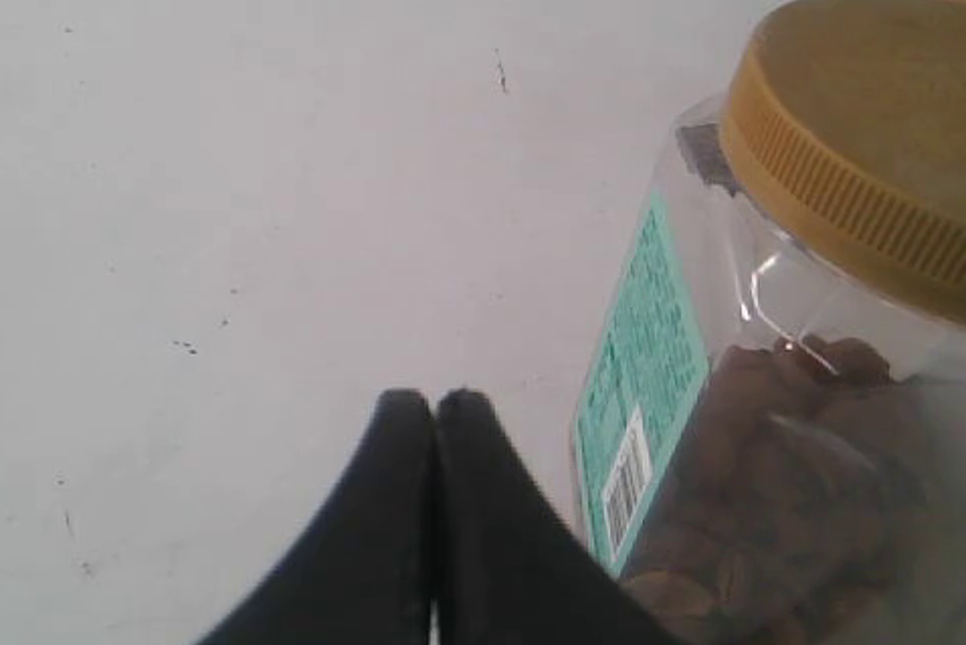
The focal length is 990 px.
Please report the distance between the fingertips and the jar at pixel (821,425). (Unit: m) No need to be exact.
0.10 m.
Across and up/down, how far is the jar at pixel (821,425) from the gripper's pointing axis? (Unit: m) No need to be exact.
0.07 m to the right / 0.03 m down.
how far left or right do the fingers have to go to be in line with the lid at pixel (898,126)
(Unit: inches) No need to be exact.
3 in to the right.
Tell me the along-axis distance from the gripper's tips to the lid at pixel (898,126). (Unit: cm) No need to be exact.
7 cm.
